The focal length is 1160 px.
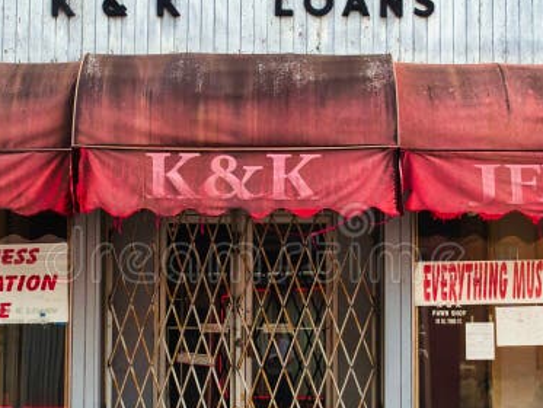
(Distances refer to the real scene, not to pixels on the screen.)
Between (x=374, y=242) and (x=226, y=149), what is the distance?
7.36 feet

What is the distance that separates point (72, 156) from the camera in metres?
9.65

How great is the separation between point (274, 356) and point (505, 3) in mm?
3996

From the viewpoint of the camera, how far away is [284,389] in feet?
37.4

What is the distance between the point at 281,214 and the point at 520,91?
8.87 ft

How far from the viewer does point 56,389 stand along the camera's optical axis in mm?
10650

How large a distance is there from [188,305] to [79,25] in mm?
2877

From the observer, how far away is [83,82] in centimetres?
995

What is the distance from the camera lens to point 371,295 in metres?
11.1

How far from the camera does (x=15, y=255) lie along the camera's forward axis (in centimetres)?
1075

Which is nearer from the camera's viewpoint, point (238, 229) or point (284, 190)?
point (284, 190)

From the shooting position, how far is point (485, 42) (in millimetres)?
10721

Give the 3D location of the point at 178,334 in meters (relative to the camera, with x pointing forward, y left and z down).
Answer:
(11.53, 0.93, 1.30)

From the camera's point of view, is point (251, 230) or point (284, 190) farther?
point (251, 230)

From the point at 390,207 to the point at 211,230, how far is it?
240 cm

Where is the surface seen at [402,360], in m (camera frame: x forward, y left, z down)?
(10.49, -1.19, 1.42)

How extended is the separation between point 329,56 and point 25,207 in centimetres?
302

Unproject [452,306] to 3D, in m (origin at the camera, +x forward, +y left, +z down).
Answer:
(10.74, -1.67, 0.95)

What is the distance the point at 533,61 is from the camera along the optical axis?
10694 millimetres

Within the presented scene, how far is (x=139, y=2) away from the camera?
1079 centimetres
